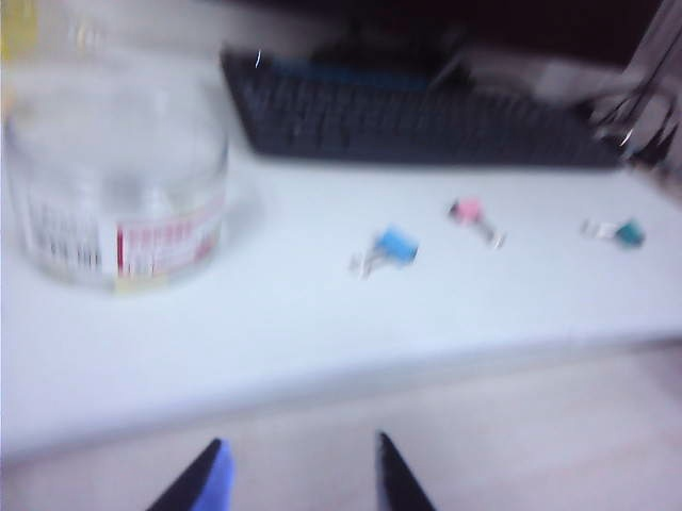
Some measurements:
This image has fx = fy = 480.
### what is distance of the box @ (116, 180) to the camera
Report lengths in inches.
7.9 in.

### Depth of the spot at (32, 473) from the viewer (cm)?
20.8 cm.

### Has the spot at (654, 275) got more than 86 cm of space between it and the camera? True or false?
False.

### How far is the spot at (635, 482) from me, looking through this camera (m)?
0.298 m.

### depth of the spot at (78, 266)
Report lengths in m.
0.225 m.

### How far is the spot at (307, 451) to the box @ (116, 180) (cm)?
16.3 cm.

